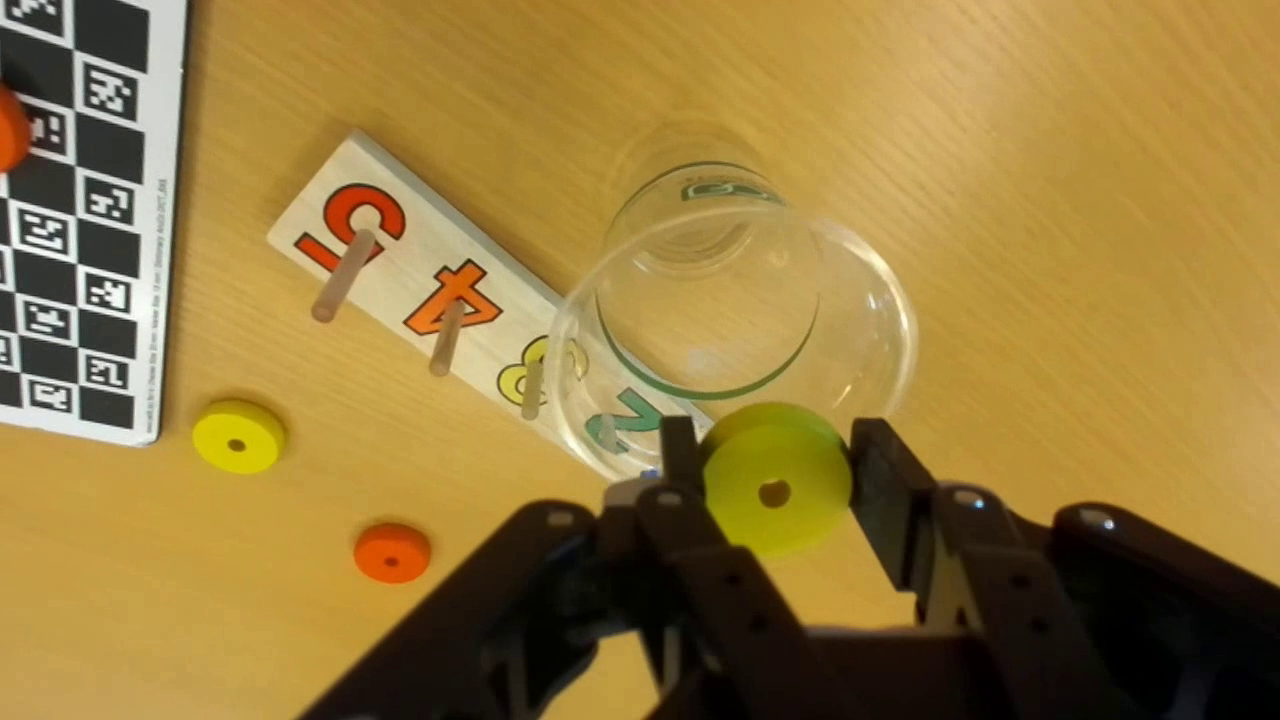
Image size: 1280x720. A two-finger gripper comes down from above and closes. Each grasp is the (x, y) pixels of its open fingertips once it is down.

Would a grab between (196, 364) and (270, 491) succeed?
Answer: Yes

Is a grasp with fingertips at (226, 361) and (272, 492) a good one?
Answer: Yes

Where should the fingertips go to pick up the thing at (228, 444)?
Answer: [[189, 434], [297, 423]]

